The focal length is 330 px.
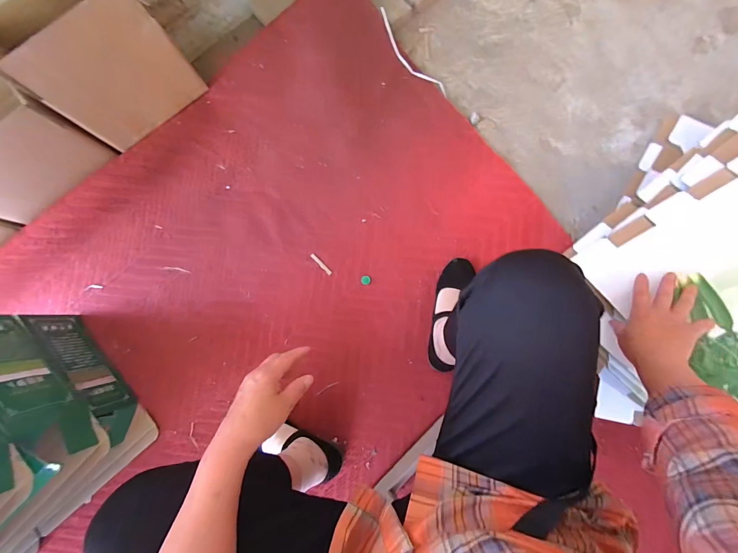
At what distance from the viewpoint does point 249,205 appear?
0.818 meters

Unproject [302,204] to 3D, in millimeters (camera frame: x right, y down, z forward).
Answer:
(-162, -174, 811)

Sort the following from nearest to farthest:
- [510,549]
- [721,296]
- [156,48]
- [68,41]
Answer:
1. [510,549]
2. [721,296]
3. [68,41]
4. [156,48]

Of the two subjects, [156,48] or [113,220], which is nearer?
[156,48]

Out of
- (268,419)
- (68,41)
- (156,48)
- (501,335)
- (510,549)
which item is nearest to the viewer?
(510,549)

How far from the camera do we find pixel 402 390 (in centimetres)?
73.5

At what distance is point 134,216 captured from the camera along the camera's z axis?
0.808 m

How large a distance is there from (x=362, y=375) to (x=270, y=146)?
0.596m

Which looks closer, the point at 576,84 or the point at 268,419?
the point at 268,419

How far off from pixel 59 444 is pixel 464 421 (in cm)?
68.5

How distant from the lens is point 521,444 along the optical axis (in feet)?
1.119

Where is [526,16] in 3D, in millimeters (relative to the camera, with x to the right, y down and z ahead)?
(392, -645, 825)

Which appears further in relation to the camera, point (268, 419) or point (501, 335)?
point (268, 419)

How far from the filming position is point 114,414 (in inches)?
27.77

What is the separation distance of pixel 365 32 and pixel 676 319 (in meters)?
0.864

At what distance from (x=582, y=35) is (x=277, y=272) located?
92.1 centimetres

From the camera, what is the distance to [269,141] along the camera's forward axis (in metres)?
0.828

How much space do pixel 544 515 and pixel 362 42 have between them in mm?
963

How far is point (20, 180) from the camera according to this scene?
721mm

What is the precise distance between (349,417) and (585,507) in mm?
469

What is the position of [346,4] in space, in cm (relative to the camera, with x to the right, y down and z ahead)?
(-5.3, -65.1, 79.6)

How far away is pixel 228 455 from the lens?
349 millimetres

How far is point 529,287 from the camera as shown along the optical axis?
0.320m
